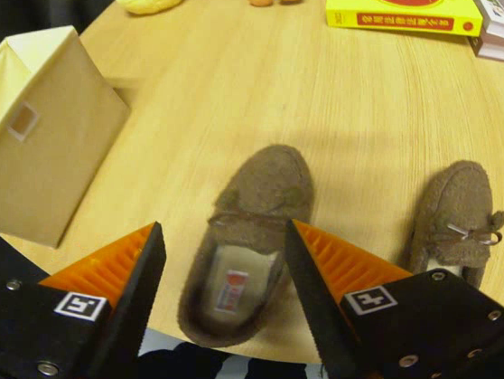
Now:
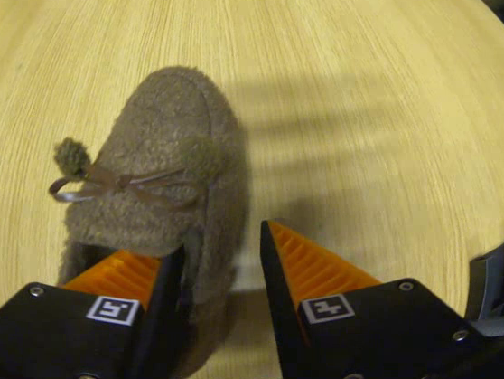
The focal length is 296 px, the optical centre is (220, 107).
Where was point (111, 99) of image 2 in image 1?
[396, 168]
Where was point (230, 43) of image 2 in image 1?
[471, 137]
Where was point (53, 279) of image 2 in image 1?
hidden
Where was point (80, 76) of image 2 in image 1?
[363, 139]
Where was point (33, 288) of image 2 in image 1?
on the gripper
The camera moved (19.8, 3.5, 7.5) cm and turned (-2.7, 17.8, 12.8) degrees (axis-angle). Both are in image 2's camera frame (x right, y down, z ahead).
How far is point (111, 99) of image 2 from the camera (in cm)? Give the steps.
In image 1: (396, 168)
Lens distortion: too large to triangulate
Estimated depth: about 24.1 cm
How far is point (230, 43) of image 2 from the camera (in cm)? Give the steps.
In image 1: (471, 137)
Lens distortion: too large to triangulate
Estimated depth: about 26.3 cm
